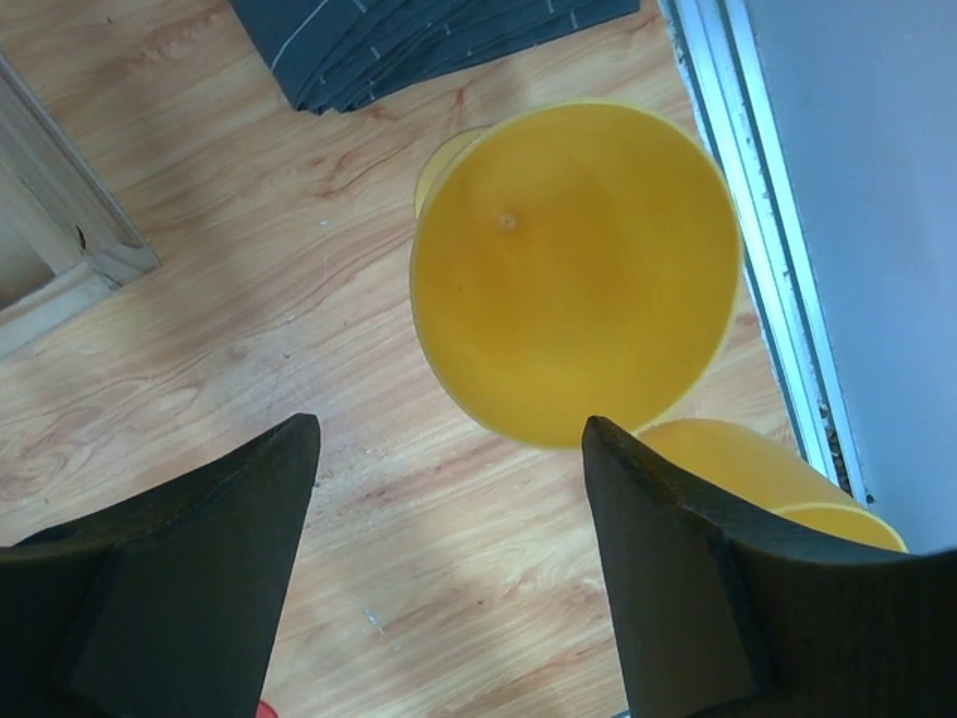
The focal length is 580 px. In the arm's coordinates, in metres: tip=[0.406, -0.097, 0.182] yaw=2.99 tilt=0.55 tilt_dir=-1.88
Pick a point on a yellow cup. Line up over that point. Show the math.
Yellow cup: at (576, 253)
Spot straight below the gripper: (431, 291)
Offset right in the image: about 0.049 m
Offset up in the image: about 0.034 m
Image right, in the arm's axes = (cos(yaw), sin(yaw)) = (cos(2.99), sin(2.99)) = (-0.989, 0.151)
Image up, in the arm's axes = (-sin(yaw), cos(yaw)) = (-0.151, -0.989)
Move = offset right * image right + offset up * image up = 0.049 * (-0.989, 0.151) + 0.034 * (-0.151, -0.989) = (-0.054, -0.026) m
Goal = tip + move = (0.406, -0.097) + (-0.054, -0.026) = (0.352, -0.123) m
Distance to move = sqrt((-0.054)^2 + (-0.026)^2) = 0.060 m
Lined up already (within 0.02 m)? 0.060 >= 0.02, so no
